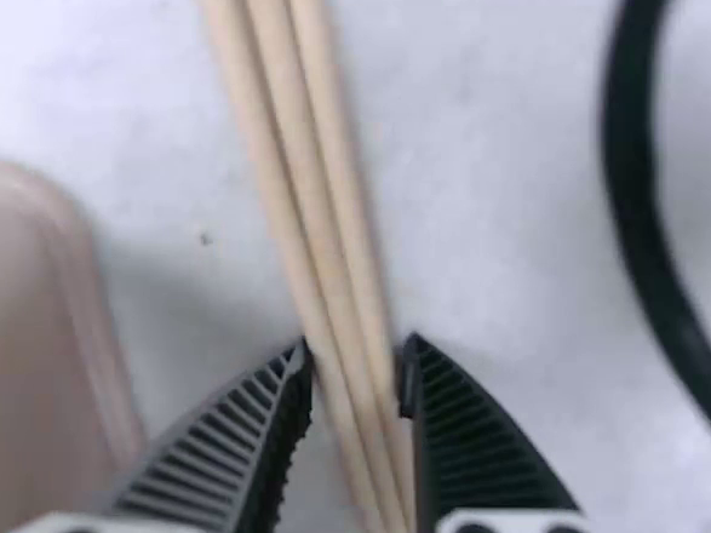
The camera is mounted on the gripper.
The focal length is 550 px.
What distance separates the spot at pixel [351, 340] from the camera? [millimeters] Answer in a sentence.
The depth of the spot at pixel [351, 340] is 139 millimeters.
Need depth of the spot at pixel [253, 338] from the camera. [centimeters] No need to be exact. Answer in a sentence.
Seen from the camera, the spot at pixel [253, 338] lies at a depth of 15 centimeters.
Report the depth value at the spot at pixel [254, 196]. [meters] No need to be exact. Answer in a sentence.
The distance from the camera to the spot at pixel [254, 196] is 0.13 meters.
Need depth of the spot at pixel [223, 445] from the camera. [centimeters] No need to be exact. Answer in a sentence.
Seen from the camera, the spot at pixel [223, 445] lies at a depth of 10 centimeters.
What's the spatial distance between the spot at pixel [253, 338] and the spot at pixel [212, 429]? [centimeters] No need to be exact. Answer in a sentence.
Going straight from the spot at pixel [253, 338] to the spot at pixel [212, 429] covers 5 centimeters.
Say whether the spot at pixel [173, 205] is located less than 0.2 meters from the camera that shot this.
Yes.
